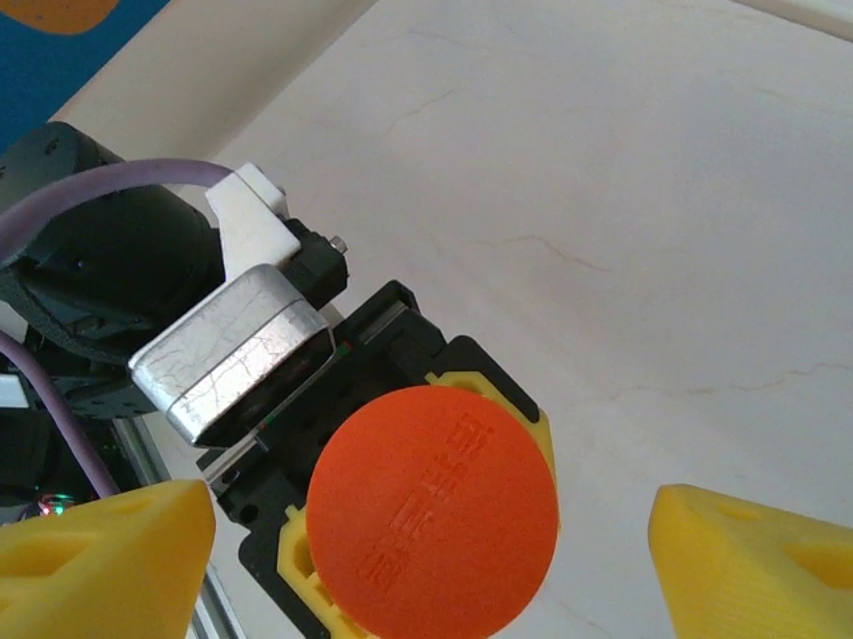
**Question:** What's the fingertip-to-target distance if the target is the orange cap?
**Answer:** 0.6 centimeters

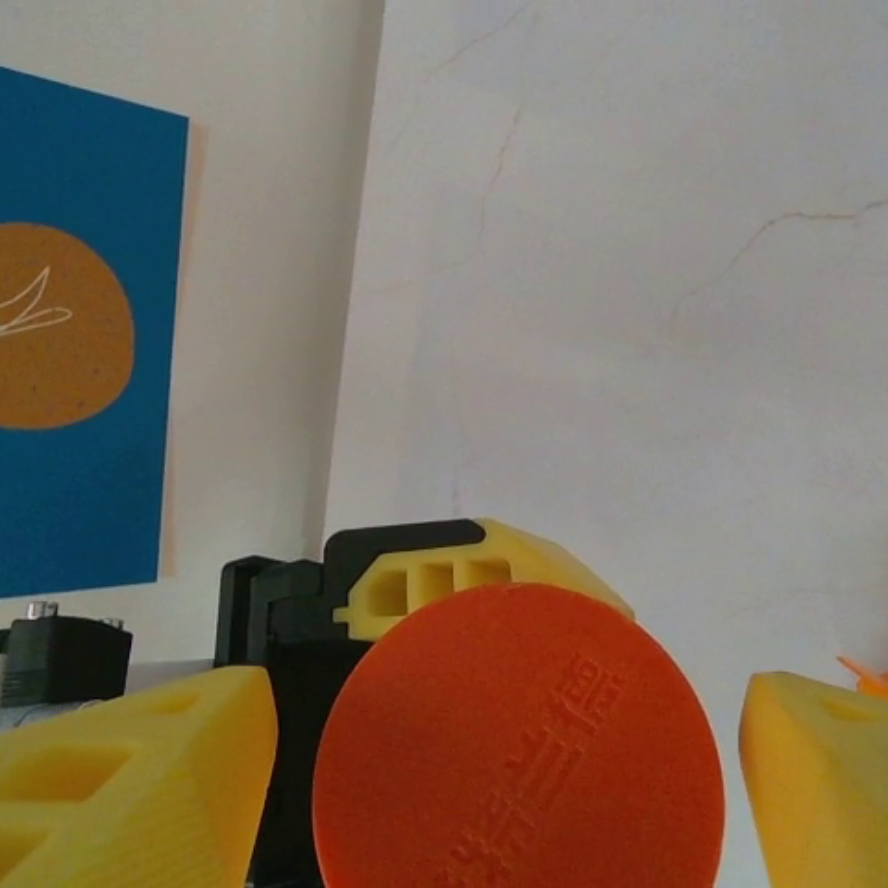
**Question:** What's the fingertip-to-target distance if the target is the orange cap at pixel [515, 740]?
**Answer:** 0.9 centimeters

